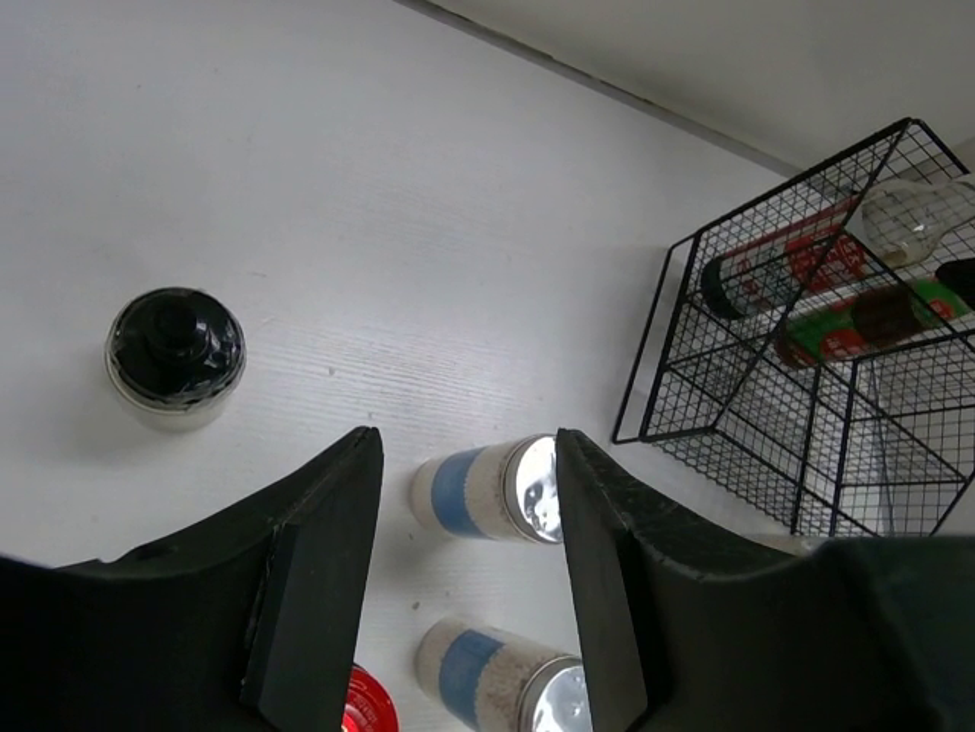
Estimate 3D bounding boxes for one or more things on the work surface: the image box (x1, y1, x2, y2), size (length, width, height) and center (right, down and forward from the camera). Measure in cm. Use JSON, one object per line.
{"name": "jar with black lid", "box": [105, 287, 245, 432], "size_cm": [5.6, 5.5, 12.0], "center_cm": [-16.7, 0.3, 31.9]}

